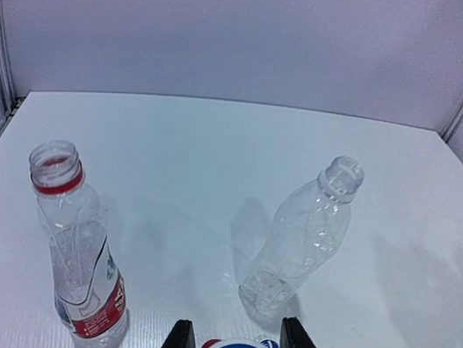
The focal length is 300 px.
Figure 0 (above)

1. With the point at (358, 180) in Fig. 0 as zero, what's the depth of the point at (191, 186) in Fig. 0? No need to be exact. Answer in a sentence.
Along the optical axis, the point at (191, 186) in Fig. 0 is offset behind the point at (358, 180) in Fig. 0 by 0.23 m.
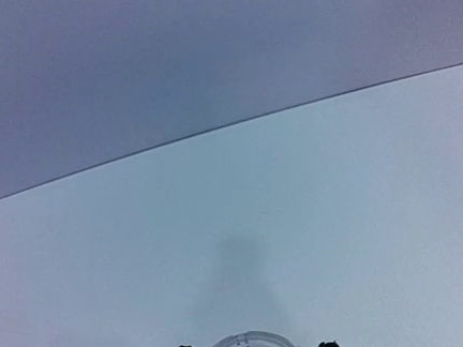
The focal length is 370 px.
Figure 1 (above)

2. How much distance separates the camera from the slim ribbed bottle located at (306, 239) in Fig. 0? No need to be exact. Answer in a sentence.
The camera is separated from the slim ribbed bottle located at (306, 239) in Fig. 0 by 0.24 m.
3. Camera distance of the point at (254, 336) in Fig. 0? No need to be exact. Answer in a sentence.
The photo places the point at (254, 336) in Fig. 0 at a depth of 0.30 m.
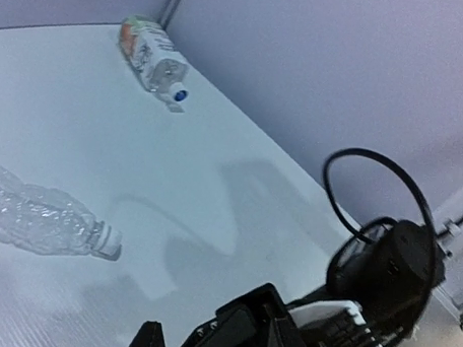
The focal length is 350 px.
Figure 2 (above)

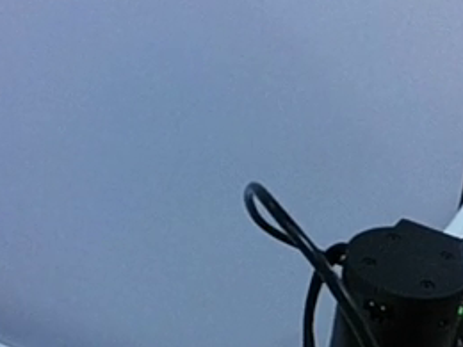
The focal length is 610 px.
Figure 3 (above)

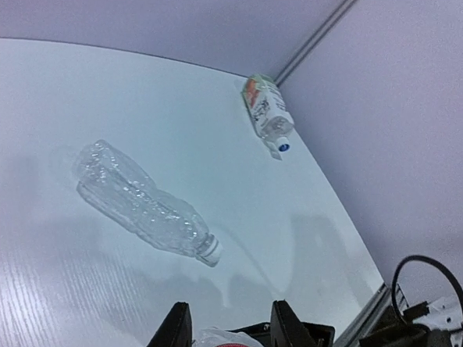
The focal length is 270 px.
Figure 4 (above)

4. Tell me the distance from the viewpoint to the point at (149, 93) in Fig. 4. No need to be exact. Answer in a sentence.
Measured from the camera, the point at (149, 93) in Fig. 4 is 0.48 m away.
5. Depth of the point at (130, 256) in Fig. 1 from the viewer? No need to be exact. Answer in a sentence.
From the lens, the point at (130, 256) in Fig. 1 is about 0.38 m away.
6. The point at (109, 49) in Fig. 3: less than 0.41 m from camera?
no
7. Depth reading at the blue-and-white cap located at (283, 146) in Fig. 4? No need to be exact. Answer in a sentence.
The range from the camera to the blue-and-white cap located at (283, 146) in Fig. 4 is 0.57 m.
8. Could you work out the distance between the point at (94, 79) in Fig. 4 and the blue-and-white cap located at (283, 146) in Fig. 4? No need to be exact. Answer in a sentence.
Between the point at (94, 79) in Fig. 4 and the blue-and-white cap located at (283, 146) in Fig. 4, the distance is 0.40 m.
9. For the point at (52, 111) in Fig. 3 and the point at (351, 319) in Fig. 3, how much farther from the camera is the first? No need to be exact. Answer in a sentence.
The distance from the camera to the point at (52, 111) in Fig. 3 exceeds that to the point at (351, 319) in Fig. 3 by 0.52 m.
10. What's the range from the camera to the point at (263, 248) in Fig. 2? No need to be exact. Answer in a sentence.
The point at (263, 248) in Fig. 2 is at a depth of 0.48 m.
